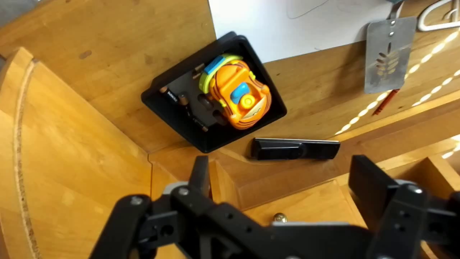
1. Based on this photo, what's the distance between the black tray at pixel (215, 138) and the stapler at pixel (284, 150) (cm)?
16.0 cm.
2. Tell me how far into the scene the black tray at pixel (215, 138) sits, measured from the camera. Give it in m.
0.484 m.
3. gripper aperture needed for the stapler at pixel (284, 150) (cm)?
4.5 cm.
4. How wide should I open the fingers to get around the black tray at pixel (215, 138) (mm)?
171 mm.
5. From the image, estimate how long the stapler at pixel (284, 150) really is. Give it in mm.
195 mm.
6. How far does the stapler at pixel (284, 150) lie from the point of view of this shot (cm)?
55.5 cm.
